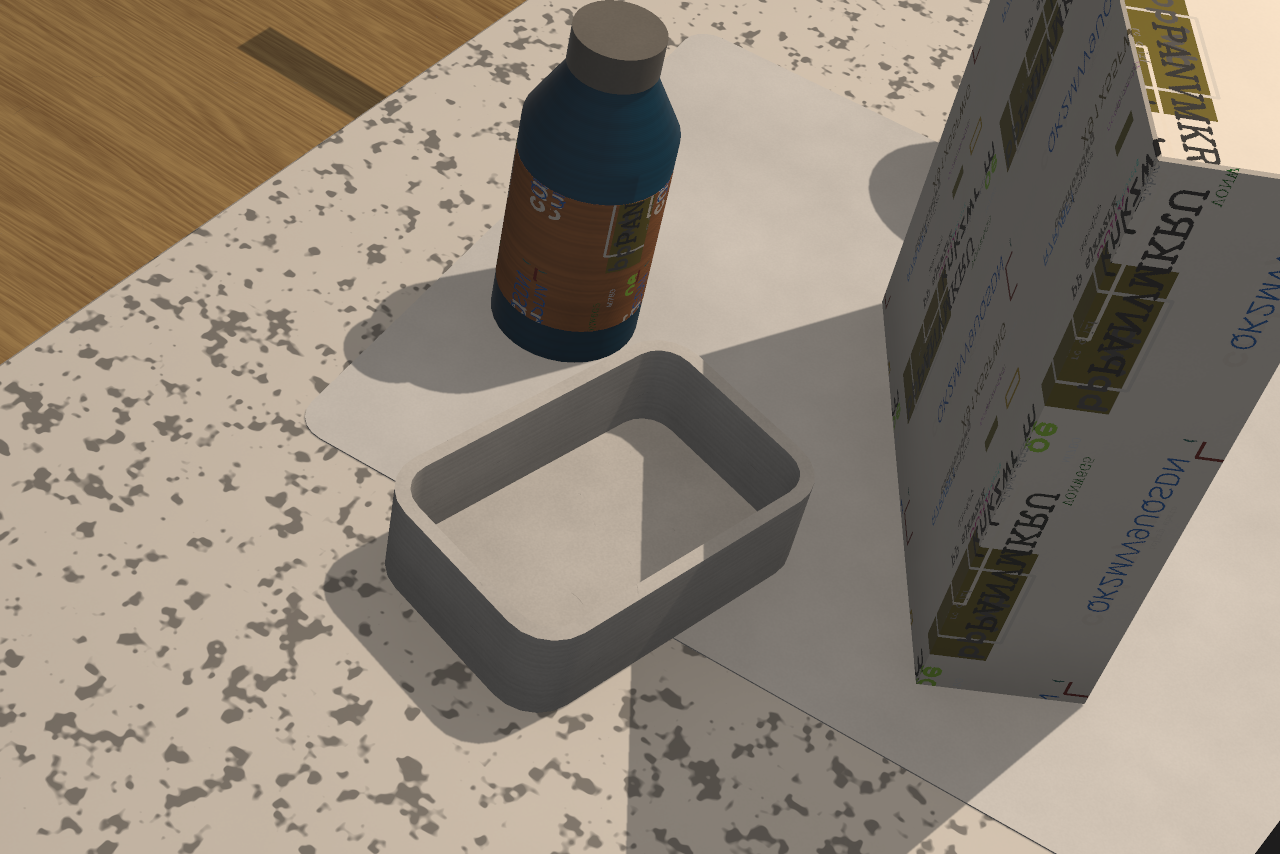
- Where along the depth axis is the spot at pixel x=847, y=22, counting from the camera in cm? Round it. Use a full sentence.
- From the viewpoint of this photo, the spot at pixel x=847, y=22 is 86cm away.
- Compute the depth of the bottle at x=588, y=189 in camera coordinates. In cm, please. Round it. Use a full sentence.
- From the lens, the bottle at x=588, y=189 is about 64cm away.
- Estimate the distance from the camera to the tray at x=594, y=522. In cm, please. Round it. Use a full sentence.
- Along the camera's viewing axis, the tray at x=594, y=522 is 64cm out.
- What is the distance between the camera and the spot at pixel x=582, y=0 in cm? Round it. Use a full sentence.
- Measured from the camera, the spot at pixel x=582, y=0 is 84cm away.
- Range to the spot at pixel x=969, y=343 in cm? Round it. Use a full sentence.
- The spot at pixel x=969, y=343 has a depth from the camera of 61cm.
